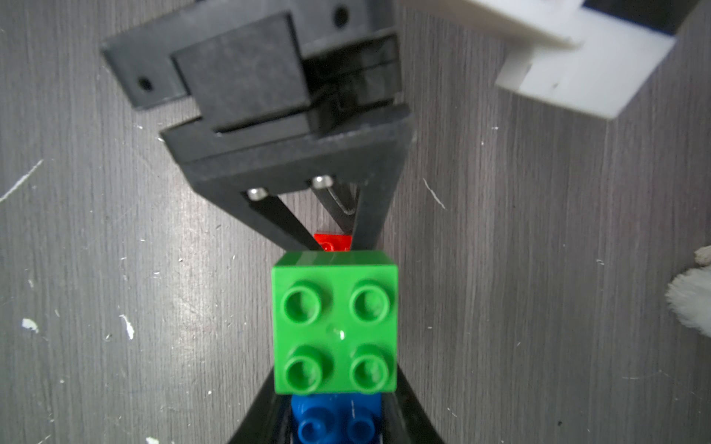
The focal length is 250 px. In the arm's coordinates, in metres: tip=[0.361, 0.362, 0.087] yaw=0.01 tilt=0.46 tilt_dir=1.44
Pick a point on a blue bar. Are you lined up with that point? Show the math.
Blue bar: pixel (334, 419)
Where the gripper would land: (346, 365)
Offset right in the image ~ -0.004 m
Offset up in the image ~ -0.007 m
Image right, in the arm's axes = (cos(yaw), sin(yaw)) = (cos(0.01), sin(0.01)) = (1.000, 0.010)
Image up, in the arm's axes = (-sin(yaw), cos(yaw)) = (-0.010, 1.000)
Move = offset right * image right + offset up * image up = -0.004 * (1.000, 0.010) + (-0.007) * (-0.010, 1.000) = (-0.004, -0.007) m
New position = tip + move = (0.361, 0.362) + (-0.004, -0.007) = (0.357, 0.355) m
Distance to move = sqrt((-0.004)**2 + (-0.007)**2) = 0.008 m
Lined up (within 0.02 m)? 0.008 < 0.02, so yes
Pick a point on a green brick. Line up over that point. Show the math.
Green brick: pixel (333, 321)
Where the gripper would land: (346, 365)
Offset right in the image ~ -0.006 m
Offset up in the image ~ 0.027 m
Image right, in the arm's axes = (cos(yaw), sin(yaw)) = (cos(0.01), sin(0.01)) = (1.000, 0.010)
Image up, in the arm's axes = (-sin(yaw), cos(yaw)) = (-0.010, 1.000)
Move = offset right * image right + offset up * image up = -0.006 * (1.000, 0.010) + 0.027 * (-0.010, 1.000) = (-0.006, 0.027) m
New position = tip + move = (0.361, 0.362) + (-0.006, 0.027) = (0.355, 0.389) m
Distance to move = sqrt((-0.006)**2 + 0.027**2) = 0.028 m
Lined up to begin with (within 0.02 m)? 0.028 >= 0.02, so no
